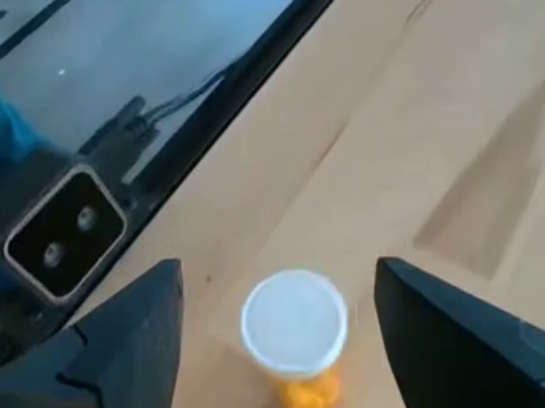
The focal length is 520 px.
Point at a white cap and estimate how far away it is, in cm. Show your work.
Location: (295, 321)
Opposite edges: (294, 270), (294, 376)
Size in pixels = 376 - 270 = 106 px
Physical size ≈ 2.7 cm
Distance from the camera = focal length × physical size / size in pixels = 520 × 2.7 / 106 = 13.2 cm
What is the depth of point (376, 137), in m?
0.235
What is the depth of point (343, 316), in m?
0.129
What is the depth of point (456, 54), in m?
0.255
